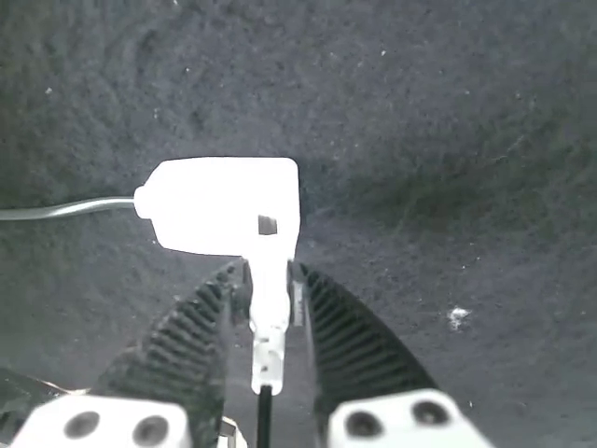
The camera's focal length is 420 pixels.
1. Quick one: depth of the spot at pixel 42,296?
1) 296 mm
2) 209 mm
2
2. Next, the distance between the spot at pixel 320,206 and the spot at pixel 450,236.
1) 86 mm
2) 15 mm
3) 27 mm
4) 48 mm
4
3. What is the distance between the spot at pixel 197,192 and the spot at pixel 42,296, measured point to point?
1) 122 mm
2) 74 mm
1
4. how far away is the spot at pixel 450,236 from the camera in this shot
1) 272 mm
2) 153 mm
2
